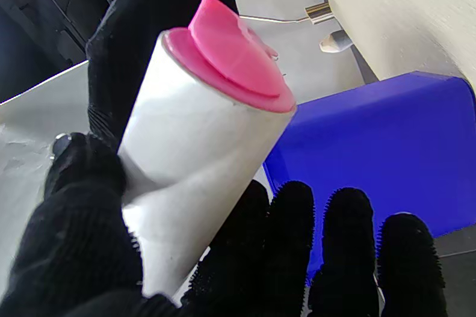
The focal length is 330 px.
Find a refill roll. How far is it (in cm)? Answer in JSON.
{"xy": [215, 106], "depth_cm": 8.1}
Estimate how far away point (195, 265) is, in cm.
11.9
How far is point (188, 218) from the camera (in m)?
0.102
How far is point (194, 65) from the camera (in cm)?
8.1
